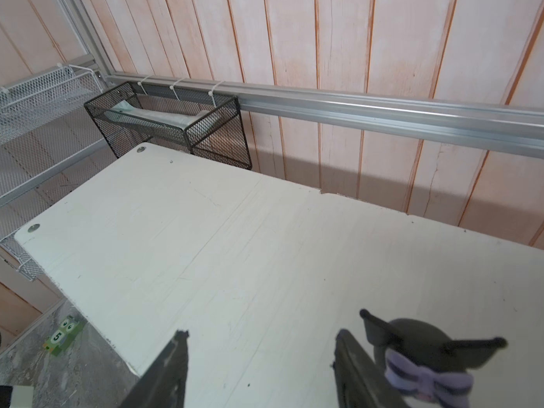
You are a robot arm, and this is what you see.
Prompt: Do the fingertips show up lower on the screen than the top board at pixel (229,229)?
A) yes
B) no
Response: A

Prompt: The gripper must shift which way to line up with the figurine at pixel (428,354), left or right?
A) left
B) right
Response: B

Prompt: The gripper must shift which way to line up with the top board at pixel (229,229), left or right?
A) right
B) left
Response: B

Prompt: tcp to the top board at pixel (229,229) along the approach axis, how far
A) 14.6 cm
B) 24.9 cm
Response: A

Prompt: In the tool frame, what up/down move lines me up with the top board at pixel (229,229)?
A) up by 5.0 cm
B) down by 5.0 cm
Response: B

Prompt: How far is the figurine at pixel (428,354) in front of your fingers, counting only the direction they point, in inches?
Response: 0.3 in

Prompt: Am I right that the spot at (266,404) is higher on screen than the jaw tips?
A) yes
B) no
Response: B

